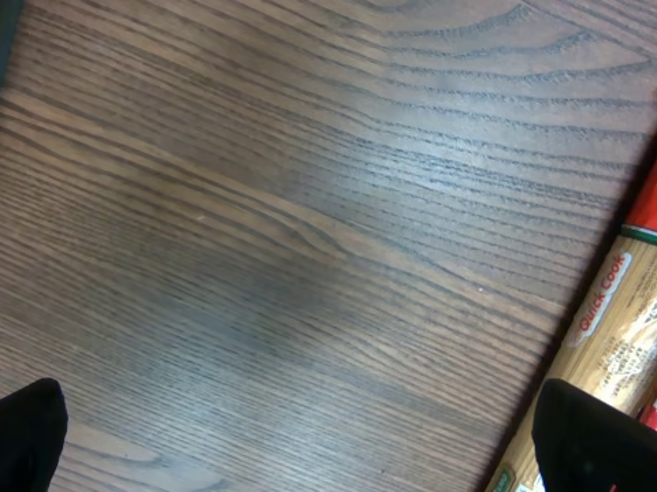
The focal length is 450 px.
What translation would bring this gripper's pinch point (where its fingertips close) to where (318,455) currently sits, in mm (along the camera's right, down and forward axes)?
(3, 83, 153)

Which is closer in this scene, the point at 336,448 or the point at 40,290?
the point at 40,290

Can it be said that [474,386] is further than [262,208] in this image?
Yes

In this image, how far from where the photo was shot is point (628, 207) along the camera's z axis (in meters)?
0.23

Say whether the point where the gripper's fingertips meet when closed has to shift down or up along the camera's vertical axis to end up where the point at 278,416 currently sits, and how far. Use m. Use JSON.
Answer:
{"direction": "down", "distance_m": 0.059}

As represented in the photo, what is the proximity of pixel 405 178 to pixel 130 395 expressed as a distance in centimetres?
18.7

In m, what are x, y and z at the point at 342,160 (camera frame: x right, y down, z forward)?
(0.007, -0.041, 0.216)

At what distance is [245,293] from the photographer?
22.7cm

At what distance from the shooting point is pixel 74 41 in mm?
200

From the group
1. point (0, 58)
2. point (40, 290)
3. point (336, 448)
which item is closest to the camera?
point (0, 58)

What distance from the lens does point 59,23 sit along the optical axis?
19.9 centimetres

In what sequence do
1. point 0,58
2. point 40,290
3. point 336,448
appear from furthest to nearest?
point 336,448
point 40,290
point 0,58

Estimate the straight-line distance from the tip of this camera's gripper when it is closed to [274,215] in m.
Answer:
0.14

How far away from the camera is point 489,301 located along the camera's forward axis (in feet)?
0.76

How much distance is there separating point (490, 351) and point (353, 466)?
0.10 m

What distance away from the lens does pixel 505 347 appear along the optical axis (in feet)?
0.78

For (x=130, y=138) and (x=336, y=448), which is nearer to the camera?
(x=130, y=138)

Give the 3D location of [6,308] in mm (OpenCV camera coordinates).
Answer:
(-173, 34, 224)

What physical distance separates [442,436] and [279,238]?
141mm

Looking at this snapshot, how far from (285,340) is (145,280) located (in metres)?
0.08

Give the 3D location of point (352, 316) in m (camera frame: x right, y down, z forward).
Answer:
(0.012, 0.036, 0.232)

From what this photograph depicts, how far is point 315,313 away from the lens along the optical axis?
231 mm

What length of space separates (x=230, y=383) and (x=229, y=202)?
3.86 inches

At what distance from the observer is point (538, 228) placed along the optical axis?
0.23 m

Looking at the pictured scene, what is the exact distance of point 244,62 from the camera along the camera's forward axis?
0.674 feet

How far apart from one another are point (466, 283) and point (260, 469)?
15.3cm

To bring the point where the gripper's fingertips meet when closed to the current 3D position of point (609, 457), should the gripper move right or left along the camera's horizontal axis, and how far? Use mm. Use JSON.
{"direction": "right", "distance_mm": 52}
